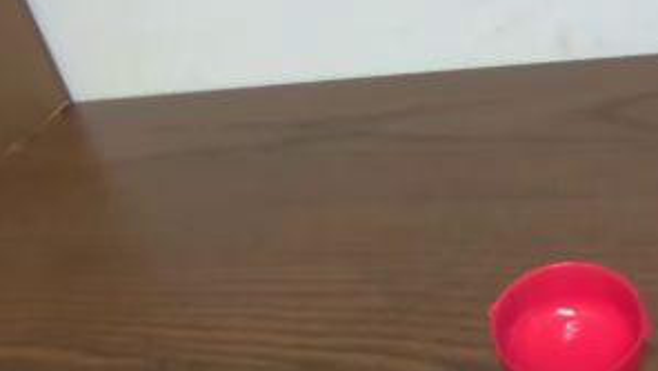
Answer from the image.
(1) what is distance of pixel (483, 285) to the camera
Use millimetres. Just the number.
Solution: 369
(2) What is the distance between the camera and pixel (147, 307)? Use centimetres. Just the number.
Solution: 42.7
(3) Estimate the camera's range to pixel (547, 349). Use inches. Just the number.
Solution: 12.2
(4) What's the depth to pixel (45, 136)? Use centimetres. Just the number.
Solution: 70.2
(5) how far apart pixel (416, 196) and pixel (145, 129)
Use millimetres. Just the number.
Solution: 298
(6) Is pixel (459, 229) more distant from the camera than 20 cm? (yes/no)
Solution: yes
